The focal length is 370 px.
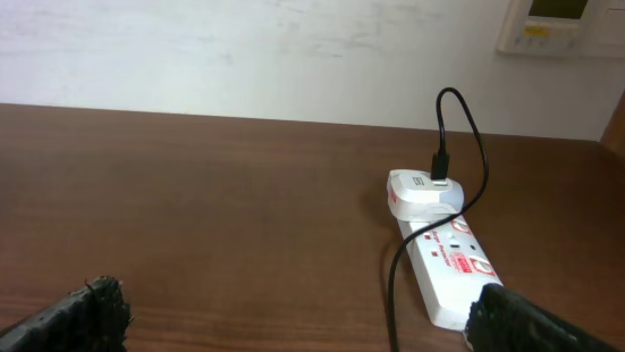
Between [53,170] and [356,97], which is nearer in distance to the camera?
[53,170]

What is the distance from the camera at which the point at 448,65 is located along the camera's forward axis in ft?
1.920

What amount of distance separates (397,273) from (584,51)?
0.501m

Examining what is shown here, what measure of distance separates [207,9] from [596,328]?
58.0cm

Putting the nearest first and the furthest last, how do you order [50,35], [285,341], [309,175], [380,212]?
1. [285,341]
2. [380,212]
3. [309,175]
4. [50,35]

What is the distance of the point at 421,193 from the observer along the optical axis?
1.173 ft

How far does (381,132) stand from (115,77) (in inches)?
17.33

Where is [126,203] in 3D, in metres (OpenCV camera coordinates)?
(-0.202, 0.030, 0.394)

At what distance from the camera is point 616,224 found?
44.2 centimetres

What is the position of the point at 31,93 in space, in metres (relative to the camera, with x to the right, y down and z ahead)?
(-0.459, -0.134, 0.579)

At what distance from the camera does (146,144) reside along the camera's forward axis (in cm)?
51.2

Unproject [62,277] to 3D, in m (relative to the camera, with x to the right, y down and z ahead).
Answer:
(-0.208, 0.085, 0.303)

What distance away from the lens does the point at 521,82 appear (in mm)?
604

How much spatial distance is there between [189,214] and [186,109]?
27.6 centimetres

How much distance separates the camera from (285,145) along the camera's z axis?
0.543m

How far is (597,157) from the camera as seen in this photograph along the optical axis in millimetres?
601

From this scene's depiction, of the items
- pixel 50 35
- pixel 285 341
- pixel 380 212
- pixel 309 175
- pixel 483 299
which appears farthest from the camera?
pixel 50 35

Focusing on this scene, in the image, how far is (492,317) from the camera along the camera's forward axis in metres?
0.089

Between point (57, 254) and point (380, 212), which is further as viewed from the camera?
point (380, 212)

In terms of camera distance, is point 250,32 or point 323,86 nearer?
point 250,32

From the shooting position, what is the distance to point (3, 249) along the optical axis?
32.4cm

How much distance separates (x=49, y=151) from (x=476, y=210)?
1.793 feet

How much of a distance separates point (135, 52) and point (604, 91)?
76.4 cm
